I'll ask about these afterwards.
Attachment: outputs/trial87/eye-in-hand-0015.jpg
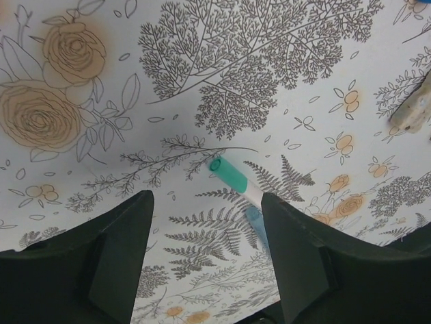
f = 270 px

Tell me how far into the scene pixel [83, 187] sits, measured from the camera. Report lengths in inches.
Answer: 6.6 inches
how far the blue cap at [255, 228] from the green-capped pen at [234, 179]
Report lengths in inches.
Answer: 2.9 inches
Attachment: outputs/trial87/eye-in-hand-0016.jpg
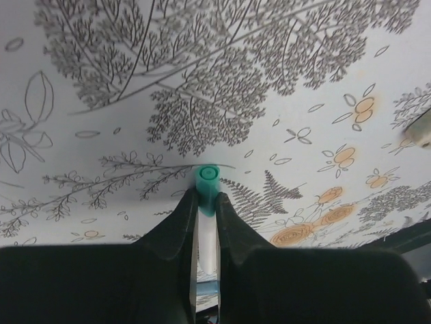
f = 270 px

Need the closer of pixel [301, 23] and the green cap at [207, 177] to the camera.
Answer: Pixel [301, 23]
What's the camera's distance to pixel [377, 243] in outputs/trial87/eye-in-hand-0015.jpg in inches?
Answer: 12.3 inches
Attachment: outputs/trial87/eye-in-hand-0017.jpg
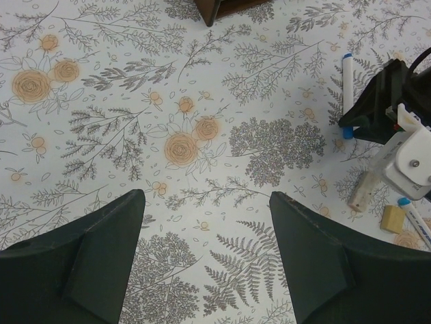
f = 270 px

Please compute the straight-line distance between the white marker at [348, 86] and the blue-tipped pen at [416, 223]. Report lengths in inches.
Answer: 8.2 inches
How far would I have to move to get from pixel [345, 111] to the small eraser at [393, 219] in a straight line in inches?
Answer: 6.1 inches
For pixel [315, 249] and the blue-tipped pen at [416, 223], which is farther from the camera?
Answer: The blue-tipped pen at [416, 223]
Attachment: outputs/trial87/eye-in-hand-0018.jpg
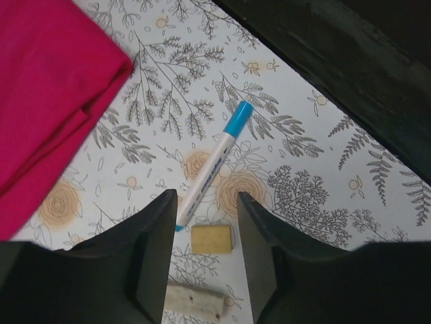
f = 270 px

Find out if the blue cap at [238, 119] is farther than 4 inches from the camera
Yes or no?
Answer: Yes
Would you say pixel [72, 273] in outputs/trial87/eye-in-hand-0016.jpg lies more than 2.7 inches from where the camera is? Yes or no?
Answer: No
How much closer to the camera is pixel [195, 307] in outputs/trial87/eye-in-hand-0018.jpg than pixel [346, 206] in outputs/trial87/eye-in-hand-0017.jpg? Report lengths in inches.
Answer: 5.5 inches
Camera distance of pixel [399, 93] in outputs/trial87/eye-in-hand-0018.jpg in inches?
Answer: 8.5 inches
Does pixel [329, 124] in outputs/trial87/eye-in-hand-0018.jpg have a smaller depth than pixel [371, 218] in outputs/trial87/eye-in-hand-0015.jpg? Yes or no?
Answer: Yes
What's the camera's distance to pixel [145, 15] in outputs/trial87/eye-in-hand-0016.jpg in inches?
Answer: 3.1 inches
